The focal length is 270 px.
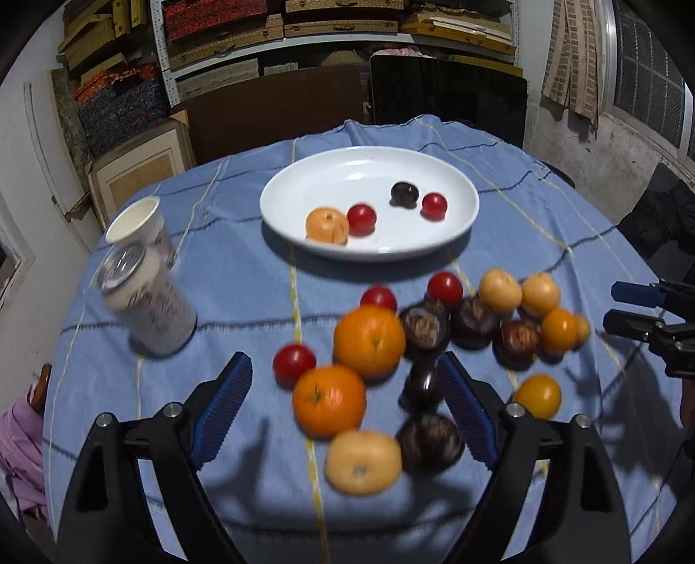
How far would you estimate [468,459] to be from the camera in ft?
0.438

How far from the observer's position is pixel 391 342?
6.29 inches

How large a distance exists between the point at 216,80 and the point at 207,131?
0.846ft

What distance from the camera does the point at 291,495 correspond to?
12.8 centimetres

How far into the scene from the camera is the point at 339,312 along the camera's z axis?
0.218m

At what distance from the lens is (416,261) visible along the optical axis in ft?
0.826

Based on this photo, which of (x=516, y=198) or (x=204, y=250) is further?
(x=516, y=198)

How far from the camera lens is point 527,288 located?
191 mm

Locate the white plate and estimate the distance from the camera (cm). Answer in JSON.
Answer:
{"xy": [295, 182], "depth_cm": 34.1}

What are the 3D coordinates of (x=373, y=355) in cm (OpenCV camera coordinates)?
(1.8, 4.2, 15.6)

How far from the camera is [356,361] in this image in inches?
6.18

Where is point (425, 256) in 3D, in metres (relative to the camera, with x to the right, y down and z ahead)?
(0.082, -0.030, 0.257)

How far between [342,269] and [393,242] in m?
0.060

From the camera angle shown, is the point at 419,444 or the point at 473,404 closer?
the point at 473,404

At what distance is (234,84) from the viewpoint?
85.9cm

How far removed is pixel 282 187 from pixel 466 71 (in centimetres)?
130.0

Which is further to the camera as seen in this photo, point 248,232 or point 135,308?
point 248,232

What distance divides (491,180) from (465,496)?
0.426 metres
